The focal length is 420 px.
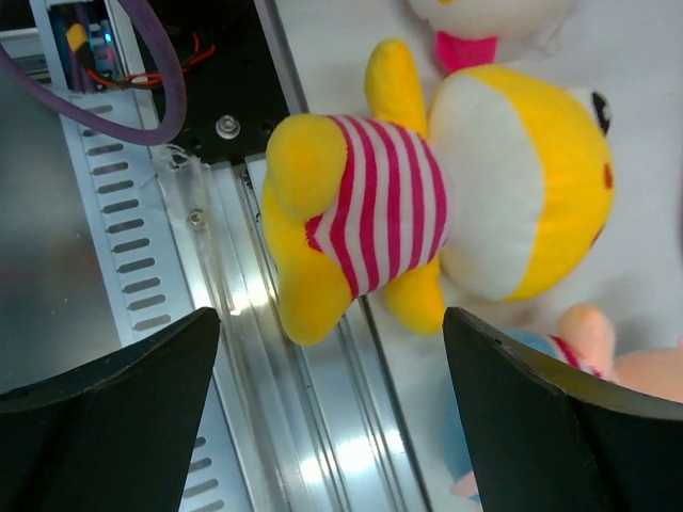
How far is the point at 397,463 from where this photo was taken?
0.230 meters

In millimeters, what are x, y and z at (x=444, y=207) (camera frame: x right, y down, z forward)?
(47, -24, 193)

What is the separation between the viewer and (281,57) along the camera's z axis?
25.0 centimetres

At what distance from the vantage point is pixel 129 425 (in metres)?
0.085

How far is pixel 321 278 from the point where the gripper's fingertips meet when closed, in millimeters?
36

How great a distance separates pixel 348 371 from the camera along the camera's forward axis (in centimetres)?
23.3

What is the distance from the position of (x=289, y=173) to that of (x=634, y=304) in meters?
0.253

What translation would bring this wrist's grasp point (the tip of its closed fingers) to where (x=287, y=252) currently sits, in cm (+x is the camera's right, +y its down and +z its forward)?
(-2.0, -2.3, 3.3)

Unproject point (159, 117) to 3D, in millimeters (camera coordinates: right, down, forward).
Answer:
(-98, -77, 225)

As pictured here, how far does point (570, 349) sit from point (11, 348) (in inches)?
10.87

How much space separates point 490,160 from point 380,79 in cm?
6.1

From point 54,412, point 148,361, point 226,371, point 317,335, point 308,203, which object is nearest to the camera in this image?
point 54,412

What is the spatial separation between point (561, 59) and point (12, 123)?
342mm

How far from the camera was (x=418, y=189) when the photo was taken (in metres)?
0.186

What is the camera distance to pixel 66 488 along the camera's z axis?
66 millimetres

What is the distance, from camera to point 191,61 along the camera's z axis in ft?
0.758

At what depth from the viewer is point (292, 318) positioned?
0.591 feet

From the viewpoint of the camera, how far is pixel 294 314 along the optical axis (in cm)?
18.0

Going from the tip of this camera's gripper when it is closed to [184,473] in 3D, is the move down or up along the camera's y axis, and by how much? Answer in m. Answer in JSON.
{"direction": "down", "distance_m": 0.040}

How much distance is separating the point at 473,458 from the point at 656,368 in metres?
0.145

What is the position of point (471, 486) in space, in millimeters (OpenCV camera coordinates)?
(58, 102, 186)

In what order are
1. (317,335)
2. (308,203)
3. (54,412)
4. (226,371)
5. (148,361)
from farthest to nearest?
(226,371)
(317,335)
(308,203)
(148,361)
(54,412)

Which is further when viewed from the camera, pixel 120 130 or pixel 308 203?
pixel 120 130

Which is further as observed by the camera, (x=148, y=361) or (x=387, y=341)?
(x=387, y=341)

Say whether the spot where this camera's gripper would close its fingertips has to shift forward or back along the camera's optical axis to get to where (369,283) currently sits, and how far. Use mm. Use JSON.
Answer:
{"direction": "forward", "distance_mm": 46}

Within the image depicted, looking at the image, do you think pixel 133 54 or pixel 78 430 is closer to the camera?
pixel 78 430

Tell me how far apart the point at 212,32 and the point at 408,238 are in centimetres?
16.2
